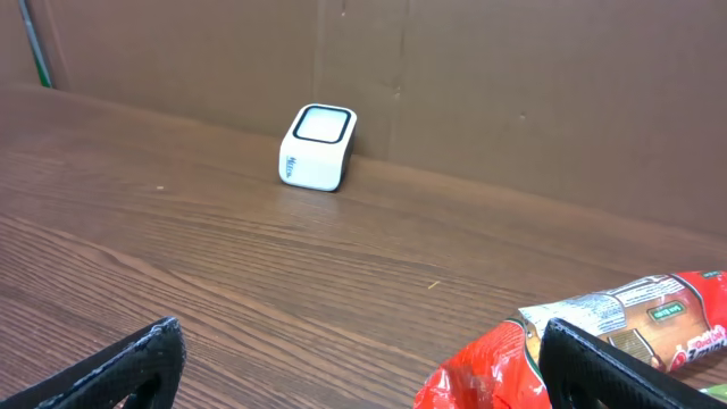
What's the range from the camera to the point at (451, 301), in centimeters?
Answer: Close to 35.4 cm.
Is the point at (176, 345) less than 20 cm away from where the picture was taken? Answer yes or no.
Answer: Yes.
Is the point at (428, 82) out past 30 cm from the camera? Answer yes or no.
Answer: Yes.
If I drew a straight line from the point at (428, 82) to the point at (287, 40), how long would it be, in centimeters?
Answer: About 24.6 cm.
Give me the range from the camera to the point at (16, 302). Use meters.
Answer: Approximately 0.302 m.
